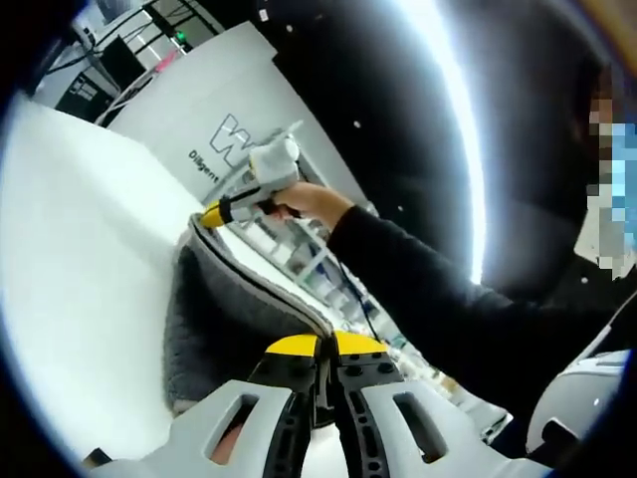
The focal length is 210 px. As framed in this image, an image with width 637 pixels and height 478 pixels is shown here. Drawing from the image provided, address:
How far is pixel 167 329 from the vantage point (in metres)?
0.136

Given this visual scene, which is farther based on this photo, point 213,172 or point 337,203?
point 213,172

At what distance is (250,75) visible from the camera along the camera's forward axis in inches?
82.92

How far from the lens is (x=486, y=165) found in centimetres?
174.5

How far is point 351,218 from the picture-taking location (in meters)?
0.324

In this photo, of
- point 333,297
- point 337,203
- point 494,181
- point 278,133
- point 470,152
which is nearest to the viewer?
point 337,203

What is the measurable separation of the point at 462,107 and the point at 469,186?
1362 millimetres

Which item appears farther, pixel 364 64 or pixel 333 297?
pixel 333 297

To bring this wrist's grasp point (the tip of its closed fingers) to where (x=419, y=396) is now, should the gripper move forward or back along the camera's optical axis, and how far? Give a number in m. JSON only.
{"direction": "back", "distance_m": 0.069}

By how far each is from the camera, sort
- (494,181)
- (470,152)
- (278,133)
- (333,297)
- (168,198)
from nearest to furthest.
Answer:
(168,198), (470,152), (494,181), (278,133), (333,297)

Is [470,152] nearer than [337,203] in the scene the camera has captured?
No

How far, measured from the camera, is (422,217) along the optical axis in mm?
3323

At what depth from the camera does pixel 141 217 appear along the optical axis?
246mm

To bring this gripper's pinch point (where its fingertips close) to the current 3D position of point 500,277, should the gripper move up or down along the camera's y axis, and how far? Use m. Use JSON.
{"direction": "down", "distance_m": 0.633}

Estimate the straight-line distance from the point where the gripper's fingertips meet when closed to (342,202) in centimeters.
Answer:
24.2

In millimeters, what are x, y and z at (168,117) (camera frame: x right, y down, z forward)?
(-1934, -1533, 1798)

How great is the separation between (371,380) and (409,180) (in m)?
3.293

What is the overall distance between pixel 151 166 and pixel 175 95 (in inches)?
93.51

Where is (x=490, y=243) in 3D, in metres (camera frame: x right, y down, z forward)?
(2.551, 0.072, 2.463)

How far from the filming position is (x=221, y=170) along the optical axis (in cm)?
228.7

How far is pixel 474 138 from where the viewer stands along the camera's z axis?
4.396ft

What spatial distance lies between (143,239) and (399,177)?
330.5 cm

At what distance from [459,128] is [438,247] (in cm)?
239.1

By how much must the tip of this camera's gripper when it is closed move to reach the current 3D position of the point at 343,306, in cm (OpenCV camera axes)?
(39.8, 117.9, 358.9)

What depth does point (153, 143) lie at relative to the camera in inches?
70.97

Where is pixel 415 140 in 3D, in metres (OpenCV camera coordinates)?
(1.220, -1.278, 2.361)

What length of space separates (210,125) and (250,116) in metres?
0.528
